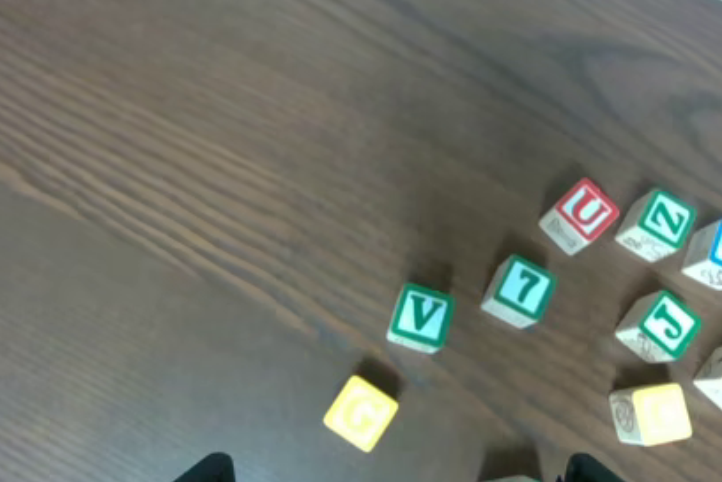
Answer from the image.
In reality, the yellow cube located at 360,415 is 3.1 cm wide.
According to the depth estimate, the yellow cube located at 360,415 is 30.4 cm from the camera.
